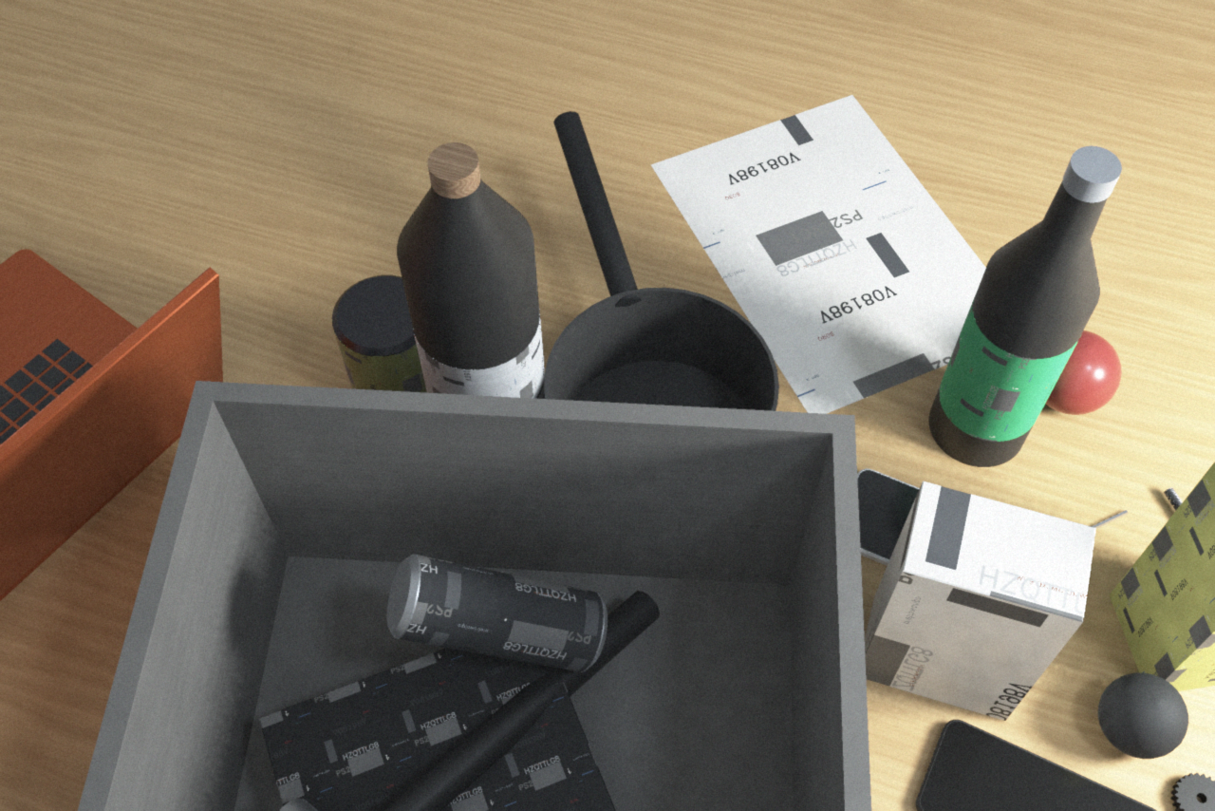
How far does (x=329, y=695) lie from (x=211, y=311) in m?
0.269

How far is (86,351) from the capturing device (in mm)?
1061

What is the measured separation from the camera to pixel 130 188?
3.838ft

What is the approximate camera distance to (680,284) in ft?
3.645

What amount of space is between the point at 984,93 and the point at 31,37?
0.919 metres

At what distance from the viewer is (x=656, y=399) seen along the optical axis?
1.045 meters

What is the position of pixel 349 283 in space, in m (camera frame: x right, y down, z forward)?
(-0.219, -0.104, 1.113)

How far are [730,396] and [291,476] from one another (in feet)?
1.183

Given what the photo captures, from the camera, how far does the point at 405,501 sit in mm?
887

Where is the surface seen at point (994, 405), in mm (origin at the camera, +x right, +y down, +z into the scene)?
(279, 0, 943)

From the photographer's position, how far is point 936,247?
113.1cm

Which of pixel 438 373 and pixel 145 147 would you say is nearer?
pixel 438 373

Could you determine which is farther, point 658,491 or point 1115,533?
point 1115,533

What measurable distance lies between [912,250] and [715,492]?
0.392 m

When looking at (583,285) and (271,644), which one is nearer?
(271,644)

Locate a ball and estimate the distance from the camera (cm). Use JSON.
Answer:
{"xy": [1087, 377], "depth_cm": 98.9}

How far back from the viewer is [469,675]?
2.841ft

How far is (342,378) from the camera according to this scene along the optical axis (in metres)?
1.061
